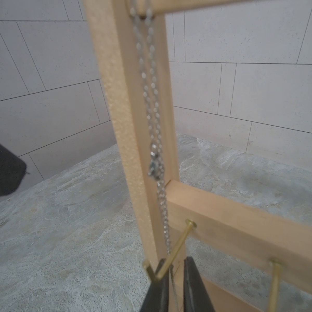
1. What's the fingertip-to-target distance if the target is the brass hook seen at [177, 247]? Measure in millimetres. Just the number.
15
